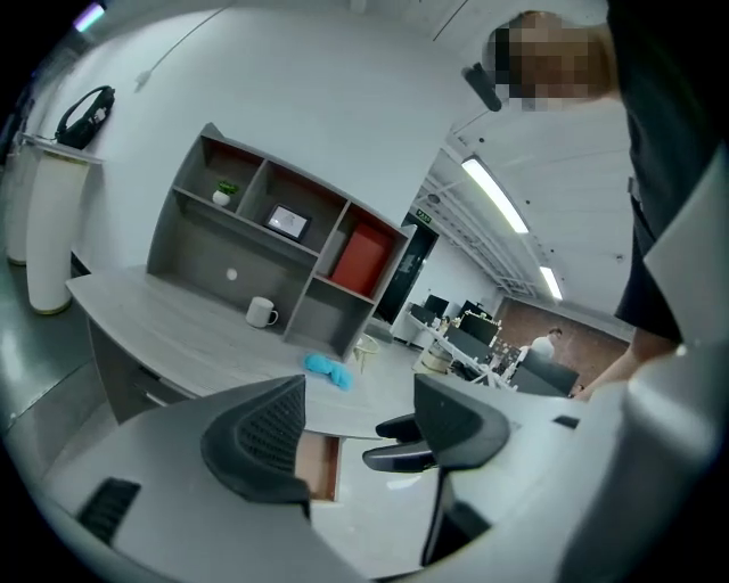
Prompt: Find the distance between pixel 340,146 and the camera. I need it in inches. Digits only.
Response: 23.7

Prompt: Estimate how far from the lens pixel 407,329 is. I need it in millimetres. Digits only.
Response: 4087

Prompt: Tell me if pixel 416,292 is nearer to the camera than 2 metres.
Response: No

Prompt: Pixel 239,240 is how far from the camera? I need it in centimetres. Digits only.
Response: 58.9

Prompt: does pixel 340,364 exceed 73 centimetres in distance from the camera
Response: No

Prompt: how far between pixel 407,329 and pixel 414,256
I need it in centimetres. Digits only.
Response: 177.1

